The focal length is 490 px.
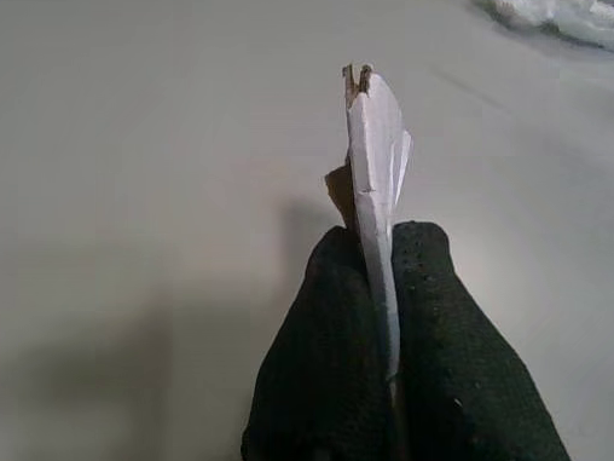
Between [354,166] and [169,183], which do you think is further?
[169,183]

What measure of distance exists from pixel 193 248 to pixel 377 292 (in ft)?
0.325

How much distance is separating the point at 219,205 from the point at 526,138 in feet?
0.464

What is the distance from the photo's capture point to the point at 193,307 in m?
0.146

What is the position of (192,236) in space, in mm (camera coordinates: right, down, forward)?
(-37, 2, 164)

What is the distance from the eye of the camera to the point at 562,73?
26.7 cm

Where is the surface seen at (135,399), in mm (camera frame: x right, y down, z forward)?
(-43, 42, 127)

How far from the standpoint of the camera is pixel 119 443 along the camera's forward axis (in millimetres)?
119

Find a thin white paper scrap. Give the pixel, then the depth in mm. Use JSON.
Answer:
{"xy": [376, 166], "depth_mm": 81}

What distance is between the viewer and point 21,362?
13.0 cm

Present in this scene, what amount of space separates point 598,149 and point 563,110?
0.102ft

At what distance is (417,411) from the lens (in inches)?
2.50

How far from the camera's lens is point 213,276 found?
15.4cm

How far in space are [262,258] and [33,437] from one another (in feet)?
0.246

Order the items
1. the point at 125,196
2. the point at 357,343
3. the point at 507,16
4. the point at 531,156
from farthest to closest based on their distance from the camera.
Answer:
the point at 507,16 → the point at 531,156 → the point at 125,196 → the point at 357,343

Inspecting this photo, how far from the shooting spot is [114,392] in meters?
0.127

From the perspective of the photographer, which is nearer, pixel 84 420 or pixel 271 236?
pixel 84 420

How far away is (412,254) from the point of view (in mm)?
76
